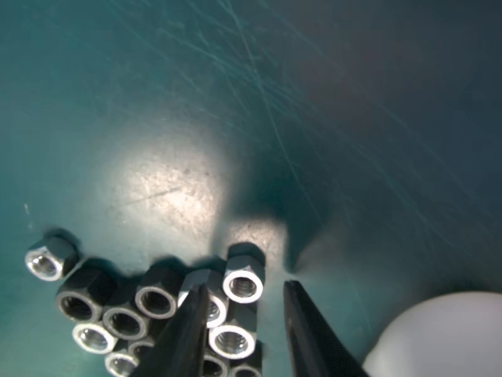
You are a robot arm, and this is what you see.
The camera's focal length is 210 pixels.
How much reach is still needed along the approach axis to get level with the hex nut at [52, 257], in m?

0.014 meters

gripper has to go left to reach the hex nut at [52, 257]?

Yes

